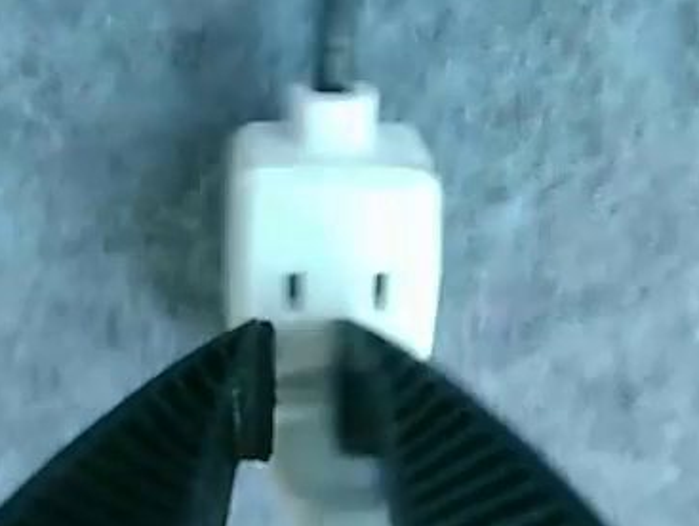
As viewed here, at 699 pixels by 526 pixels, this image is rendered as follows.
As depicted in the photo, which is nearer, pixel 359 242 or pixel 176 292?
pixel 359 242

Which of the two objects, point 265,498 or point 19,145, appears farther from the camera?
point 265,498

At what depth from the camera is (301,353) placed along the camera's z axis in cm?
12.5

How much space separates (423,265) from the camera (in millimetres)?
120

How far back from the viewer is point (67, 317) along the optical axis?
0.473ft

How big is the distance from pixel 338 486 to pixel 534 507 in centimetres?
4.2

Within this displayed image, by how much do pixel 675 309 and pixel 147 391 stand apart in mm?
93

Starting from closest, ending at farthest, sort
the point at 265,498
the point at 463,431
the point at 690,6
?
the point at 463,431 < the point at 690,6 < the point at 265,498

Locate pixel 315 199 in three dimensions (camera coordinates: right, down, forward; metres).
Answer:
(-0.005, -0.009, 0.115)

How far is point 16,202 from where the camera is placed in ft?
0.442

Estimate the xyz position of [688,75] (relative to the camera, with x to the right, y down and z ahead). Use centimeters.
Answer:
(5.3, -2.9, 13.3)

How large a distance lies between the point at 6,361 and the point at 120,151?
43mm

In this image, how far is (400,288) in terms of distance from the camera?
0.122 meters

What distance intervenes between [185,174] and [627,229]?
7.4 cm

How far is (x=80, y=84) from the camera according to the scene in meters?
0.128

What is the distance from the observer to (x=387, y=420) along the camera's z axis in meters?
0.106

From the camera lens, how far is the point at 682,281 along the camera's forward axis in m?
0.150

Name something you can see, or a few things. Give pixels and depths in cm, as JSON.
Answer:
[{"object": "slim white plug", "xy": [328, 500], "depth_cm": 13.0}, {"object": "single socket", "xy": [334, 214], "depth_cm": 11.6}]
